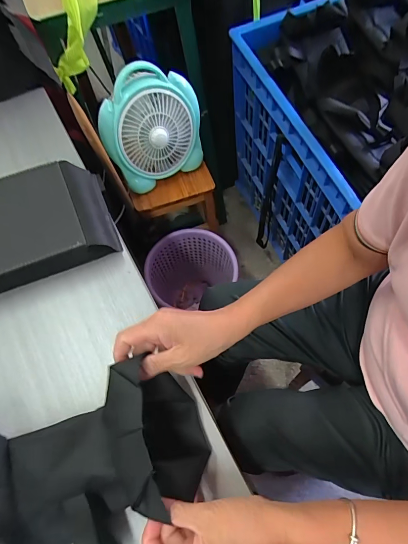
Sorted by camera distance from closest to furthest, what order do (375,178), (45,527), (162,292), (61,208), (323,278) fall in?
(45,527) → (323,278) → (61,208) → (375,178) → (162,292)

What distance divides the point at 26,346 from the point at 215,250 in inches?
28.22

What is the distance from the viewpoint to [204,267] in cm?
120.8

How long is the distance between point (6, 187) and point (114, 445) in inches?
16.18

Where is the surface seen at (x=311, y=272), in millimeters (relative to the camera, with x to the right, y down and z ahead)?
(134, 8, 398)

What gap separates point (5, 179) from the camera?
1.741ft

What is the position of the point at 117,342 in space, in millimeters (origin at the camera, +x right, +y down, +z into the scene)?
(-91, 82, 348)

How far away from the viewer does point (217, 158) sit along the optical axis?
1.208 metres

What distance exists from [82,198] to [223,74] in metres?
0.676

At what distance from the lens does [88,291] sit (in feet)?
1.562

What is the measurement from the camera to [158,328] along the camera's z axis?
0.342m

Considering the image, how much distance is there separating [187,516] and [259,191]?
1066mm

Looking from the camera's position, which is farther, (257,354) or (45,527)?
(257,354)

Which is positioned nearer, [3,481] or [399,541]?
[399,541]

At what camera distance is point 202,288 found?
49.77 inches

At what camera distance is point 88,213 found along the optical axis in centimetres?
51.8

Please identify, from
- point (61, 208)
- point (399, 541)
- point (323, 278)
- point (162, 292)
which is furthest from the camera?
point (162, 292)

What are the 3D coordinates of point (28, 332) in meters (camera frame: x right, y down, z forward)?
(-0.233, 0.092, 0.452)

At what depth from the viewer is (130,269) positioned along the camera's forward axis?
0.489 m

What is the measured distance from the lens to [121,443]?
0.928 feet

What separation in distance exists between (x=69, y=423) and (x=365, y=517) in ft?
1.080

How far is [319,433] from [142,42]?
1.542m

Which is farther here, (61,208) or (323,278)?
(61,208)
